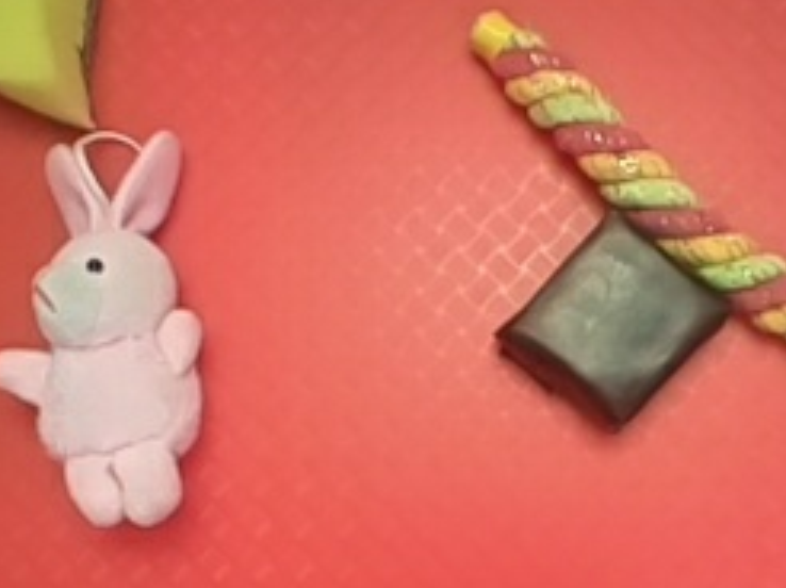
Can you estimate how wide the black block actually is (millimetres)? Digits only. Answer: 47
